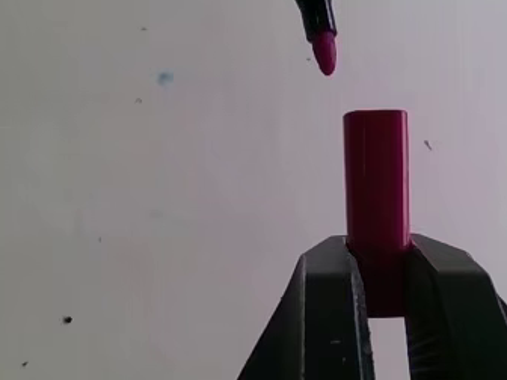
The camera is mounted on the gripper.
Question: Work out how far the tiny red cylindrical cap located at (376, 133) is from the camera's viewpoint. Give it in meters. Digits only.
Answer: 0.099

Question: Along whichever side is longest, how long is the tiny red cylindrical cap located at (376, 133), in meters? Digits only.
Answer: 0.034

